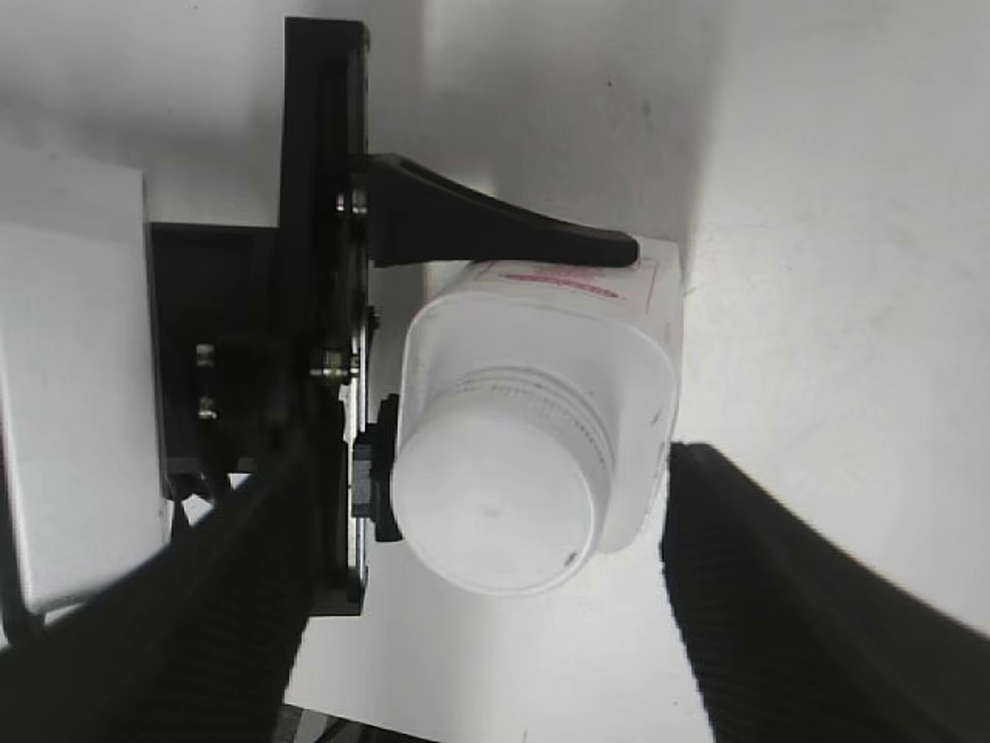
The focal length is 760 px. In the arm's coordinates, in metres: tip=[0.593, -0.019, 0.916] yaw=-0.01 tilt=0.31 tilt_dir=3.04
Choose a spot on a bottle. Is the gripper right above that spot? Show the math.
Bottle: pixel (542, 367)
Where the gripper would land: (504, 477)
Gap right in the picture: about 0.001 m
Gap up in the picture: about 0.012 m
Picture right, in the arm's axes = (cos(yaw), sin(yaw)) = (cos(-0.01), sin(-0.01)) = (1.000, -0.010)
Picture up, in the arm's axes = (-sin(yaw), cos(yaw)) = (0.010, 1.000)
Move = gap right * picture right + gap up * picture up = 0.001 * (1.000, -0.010) + 0.012 * (0.010, 1.000) = (0.001, 0.012) m
Target = tip + move = (0.593, -0.019) + (0.001, 0.012) = (0.594, -0.007) m
Distance to move = sqrt(0.001^2 + 0.012^2) = 0.012 m
Lined up (within 0.02 m)? 0.012 < 0.02, so yes
